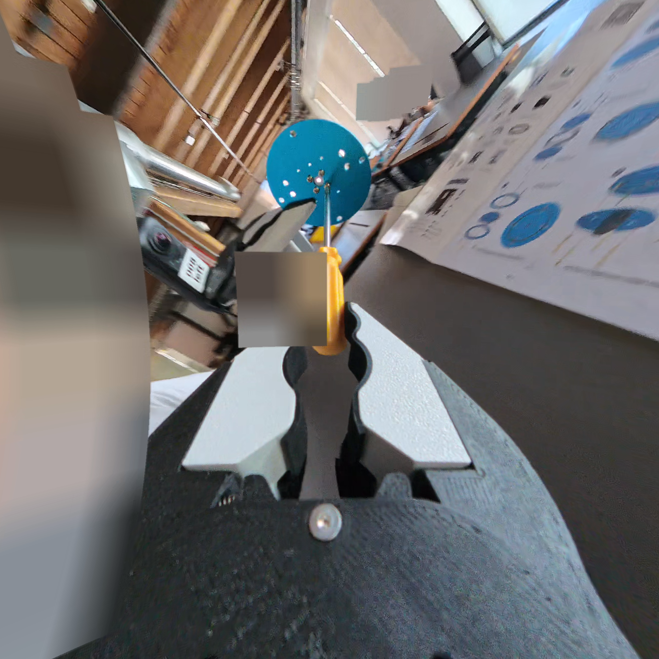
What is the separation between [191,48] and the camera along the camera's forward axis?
321.7 centimetres

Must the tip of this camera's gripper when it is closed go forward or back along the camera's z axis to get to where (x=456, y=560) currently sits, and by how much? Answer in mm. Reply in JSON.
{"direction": "back", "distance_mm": 108}

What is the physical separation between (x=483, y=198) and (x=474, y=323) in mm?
159

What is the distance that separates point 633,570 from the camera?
0.278 ft

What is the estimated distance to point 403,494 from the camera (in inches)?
2.25

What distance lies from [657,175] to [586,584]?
208 mm

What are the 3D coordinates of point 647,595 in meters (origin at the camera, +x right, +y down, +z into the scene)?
(0.092, 0.077, 0.080)

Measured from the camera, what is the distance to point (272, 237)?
237mm

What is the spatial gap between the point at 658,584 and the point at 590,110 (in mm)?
306

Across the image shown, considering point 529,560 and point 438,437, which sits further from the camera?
point 438,437

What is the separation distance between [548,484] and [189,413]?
0.457 feet

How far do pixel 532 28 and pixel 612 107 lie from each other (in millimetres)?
5015

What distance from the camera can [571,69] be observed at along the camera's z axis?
25.8cm

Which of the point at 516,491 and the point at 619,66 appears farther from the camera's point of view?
the point at 619,66

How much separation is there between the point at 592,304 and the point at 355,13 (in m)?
7.01

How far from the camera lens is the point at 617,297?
0.429 ft

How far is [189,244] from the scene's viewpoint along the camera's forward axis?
3.33 meters

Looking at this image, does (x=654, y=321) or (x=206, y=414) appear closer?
(x=206, y=414)

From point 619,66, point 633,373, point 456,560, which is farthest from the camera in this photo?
point 619,66

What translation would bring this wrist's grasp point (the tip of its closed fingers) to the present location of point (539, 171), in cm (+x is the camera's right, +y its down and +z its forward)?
(17.5, -11.8, 7.6)

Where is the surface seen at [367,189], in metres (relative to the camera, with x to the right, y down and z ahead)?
(0.029, -0.109, 0.215)

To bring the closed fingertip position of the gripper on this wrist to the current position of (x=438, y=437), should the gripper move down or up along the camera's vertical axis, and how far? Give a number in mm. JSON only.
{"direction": "down", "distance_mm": 40}

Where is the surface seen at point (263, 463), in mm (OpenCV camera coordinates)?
(-16, 33, 67)

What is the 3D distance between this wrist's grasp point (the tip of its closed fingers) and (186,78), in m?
4.68

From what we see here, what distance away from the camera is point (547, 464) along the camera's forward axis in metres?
0.12

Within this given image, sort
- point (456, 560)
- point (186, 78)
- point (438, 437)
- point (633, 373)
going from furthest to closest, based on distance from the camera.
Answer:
point (186, 78) > point (633, 373) > point (438, 437) > point (456, 560)

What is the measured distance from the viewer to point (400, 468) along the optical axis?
6.4 centimetres
